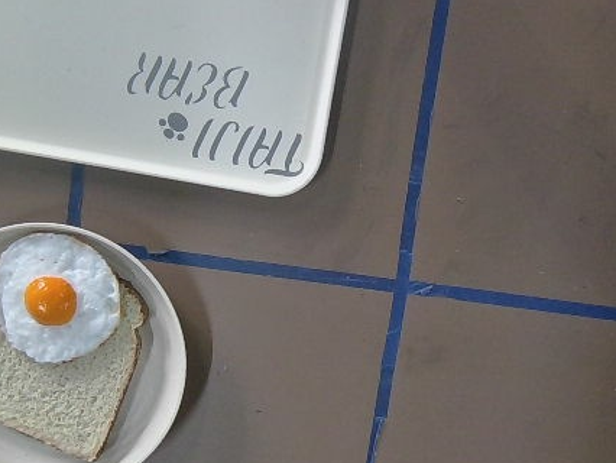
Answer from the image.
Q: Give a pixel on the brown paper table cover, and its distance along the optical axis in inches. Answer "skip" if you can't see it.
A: (x=505, y=188), 19.1 inches
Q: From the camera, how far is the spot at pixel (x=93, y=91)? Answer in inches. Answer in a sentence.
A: It's roughly 19.1 inches from the lens.
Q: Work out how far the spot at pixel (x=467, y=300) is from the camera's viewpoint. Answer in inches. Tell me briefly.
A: Maybe 19.3 inches.
